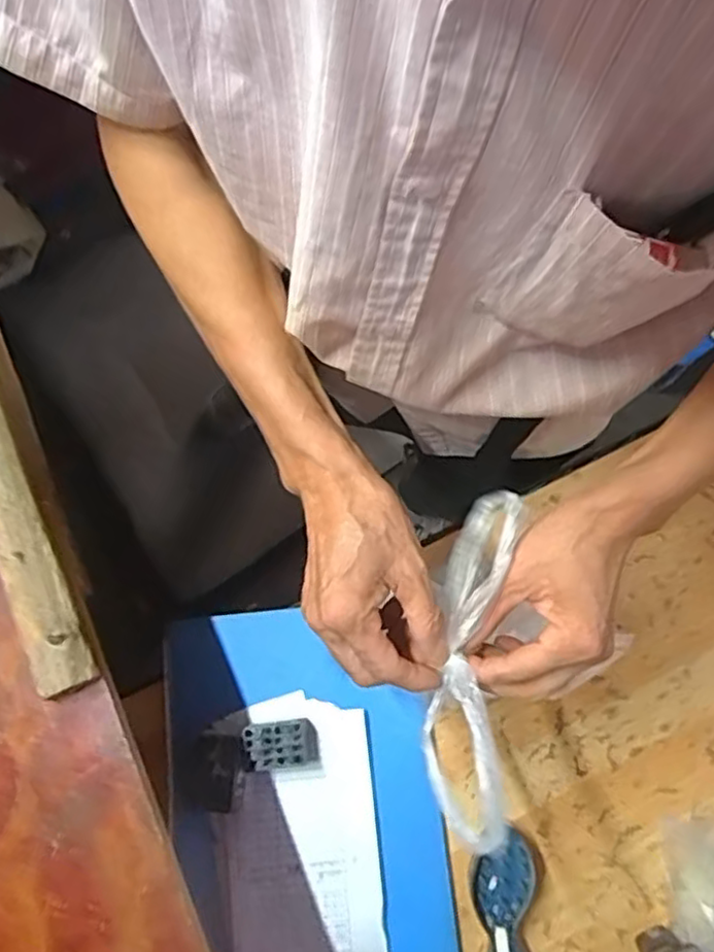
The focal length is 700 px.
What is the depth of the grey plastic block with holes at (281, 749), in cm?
58.5
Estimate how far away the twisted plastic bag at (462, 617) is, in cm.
42.1
